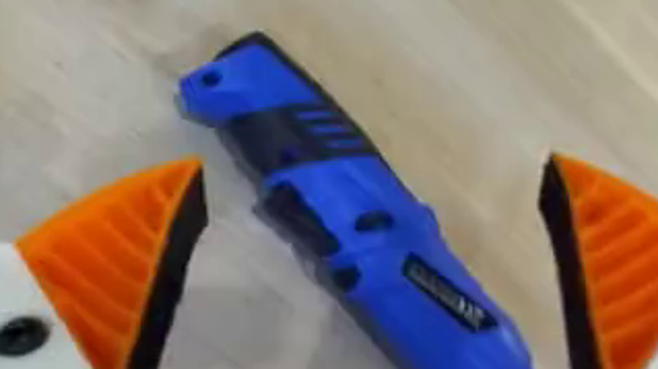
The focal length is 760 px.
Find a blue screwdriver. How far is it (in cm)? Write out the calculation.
Position in the image: (370, 246)
Endpoints: (328, 290), (426, 205)
Size in pixels = √((426 - 328)² + (290 - 205)²) = 130 px
True size ≈ 5.3 cm
Distance = focal length · true size / size in pixels = 760 · 5.3 / 130 = 31.0 cm
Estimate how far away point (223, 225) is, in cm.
30.8
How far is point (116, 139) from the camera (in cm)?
29.2
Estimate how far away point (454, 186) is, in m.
0.37
